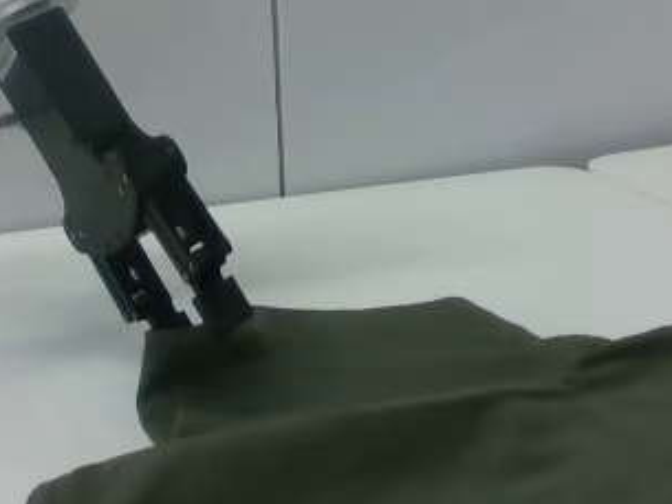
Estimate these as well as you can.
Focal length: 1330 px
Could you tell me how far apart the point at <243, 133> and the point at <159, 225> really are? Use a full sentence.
The distance of the point at <243, 133> from the point at <159, 225> is about 29.0 cm.
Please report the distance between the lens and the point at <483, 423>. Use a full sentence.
Seen from the camera, the point at <483, 423> lies at a depth of 53.6 cm.
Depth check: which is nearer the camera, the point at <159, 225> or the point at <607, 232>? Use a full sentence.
Of the point at <159, 225> and the point at <607, 232>, nearest the camera position is the point at <159, 225>.
